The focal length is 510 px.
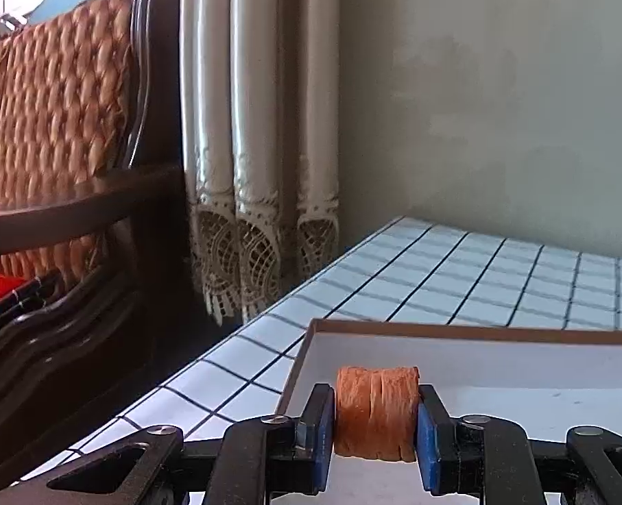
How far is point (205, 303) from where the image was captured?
2.317 feet

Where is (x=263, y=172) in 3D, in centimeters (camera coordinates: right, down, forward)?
(-5.8, -9.6, 61.2)

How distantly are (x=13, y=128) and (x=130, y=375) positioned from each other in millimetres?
551

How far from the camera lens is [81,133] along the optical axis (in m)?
0.719

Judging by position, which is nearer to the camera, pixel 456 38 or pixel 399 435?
pixel 399 435

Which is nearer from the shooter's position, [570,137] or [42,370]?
[570,137]

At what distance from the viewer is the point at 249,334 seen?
391 mm

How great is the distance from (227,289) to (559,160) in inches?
17.77

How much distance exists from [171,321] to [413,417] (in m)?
0.663

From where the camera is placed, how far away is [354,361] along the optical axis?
1.044ft

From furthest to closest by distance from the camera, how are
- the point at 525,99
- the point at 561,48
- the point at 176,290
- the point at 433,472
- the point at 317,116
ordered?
1. the point at 176,290
2. the point at 317,116
3. the point at 525,99
4. the point at 561,48
5. the point at 433,472

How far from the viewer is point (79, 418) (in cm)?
61.2

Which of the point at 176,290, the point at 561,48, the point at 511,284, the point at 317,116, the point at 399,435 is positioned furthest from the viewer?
the point at 176,290

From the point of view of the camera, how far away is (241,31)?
1.823 feet

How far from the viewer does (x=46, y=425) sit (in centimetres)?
57.0

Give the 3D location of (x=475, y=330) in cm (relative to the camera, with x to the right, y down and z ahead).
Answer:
(10.3, 4.9, 31.0)

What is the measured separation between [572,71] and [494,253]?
0.235m

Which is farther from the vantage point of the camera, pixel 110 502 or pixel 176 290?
pixel 176 290

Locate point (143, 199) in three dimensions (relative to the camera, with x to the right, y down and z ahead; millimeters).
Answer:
(-223, -71, 656)

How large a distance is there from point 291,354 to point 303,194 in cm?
32.2

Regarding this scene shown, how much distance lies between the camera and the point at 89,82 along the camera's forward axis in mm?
712

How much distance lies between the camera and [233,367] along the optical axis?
350 mm

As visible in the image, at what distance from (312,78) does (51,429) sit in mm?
549
